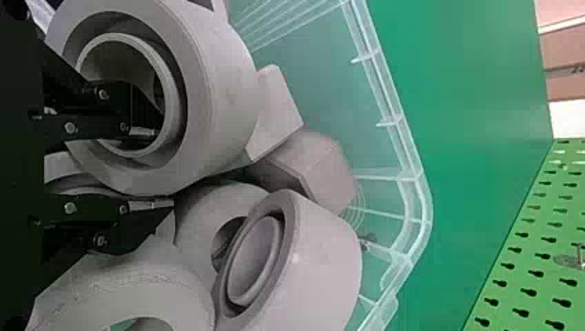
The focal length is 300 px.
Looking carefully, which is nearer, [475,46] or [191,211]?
[191,211]

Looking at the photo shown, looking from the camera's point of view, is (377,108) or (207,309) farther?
(377,108)

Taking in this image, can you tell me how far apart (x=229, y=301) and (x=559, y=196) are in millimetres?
889

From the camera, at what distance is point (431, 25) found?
0.49 m

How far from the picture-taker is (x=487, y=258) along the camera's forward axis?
25.38 inches

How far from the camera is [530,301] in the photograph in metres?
0.57

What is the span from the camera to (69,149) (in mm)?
162

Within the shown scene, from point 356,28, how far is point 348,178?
0.11 m

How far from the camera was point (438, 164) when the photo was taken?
0.52m

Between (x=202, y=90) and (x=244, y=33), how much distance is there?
0.438ft

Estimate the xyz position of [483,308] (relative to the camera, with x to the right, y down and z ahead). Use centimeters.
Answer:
(38.6, 28.5, 59.9)

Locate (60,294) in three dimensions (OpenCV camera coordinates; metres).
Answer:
(-0.098, 0.053, 0.123)

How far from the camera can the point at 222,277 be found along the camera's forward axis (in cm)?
20.2

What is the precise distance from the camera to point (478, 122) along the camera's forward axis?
0.60m

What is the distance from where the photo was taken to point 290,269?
148 millimetres

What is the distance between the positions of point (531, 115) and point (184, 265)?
95.0cm

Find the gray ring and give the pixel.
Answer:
[221,90]

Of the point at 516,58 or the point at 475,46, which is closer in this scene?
the point at 475,46
